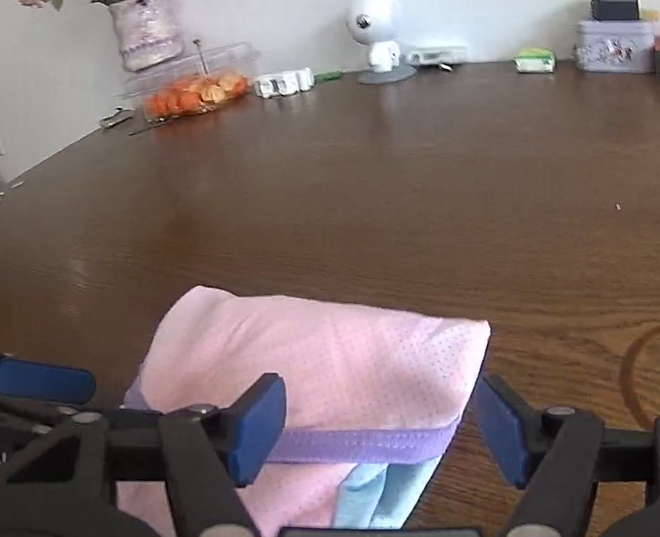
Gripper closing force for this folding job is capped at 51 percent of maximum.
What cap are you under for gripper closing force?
My gripper closing force is capped at 51 percent of maximum.
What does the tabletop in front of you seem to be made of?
Dark brown wood
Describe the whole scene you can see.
A folded pink cloth with a purple band and some light blue fabric lies on a dark brown wooden table, close to the blue-padded gripper fingers. Along the far side of the table are a clear container of orange items, a white rounded device on a stand, a small green and white item, and a pale box with a dark object on top. A pale wall stands behind them.
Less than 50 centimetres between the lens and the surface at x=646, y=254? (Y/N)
Y
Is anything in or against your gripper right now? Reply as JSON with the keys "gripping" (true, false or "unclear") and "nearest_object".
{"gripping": "unclear", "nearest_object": "folded pink cloth with a purple band"}
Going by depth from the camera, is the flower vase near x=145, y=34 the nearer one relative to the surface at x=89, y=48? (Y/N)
Y
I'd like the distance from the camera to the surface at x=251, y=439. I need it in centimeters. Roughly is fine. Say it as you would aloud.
eleven centimetres
